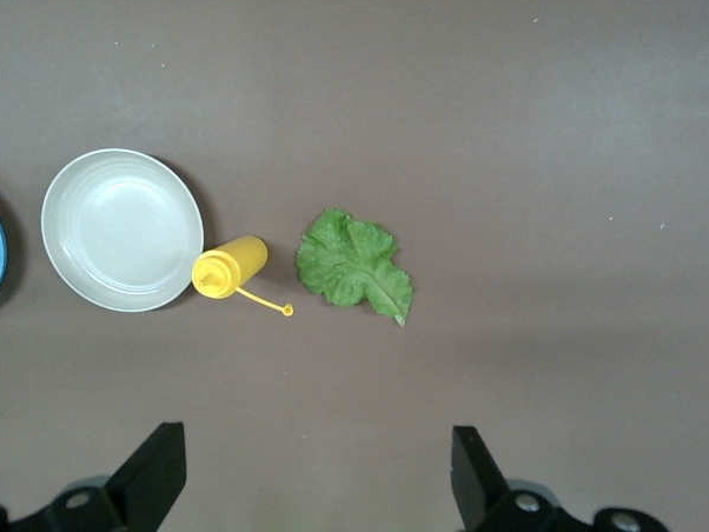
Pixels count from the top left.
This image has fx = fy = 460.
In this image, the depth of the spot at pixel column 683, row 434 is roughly 61 centimeters.
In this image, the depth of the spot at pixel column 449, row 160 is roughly 55 centimeters.
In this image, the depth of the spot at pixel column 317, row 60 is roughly 53 centimeters.
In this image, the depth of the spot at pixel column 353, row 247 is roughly 56 centimeters.
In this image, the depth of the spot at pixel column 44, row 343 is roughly 60 centimeters.
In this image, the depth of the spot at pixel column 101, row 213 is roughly 56 centimeters.
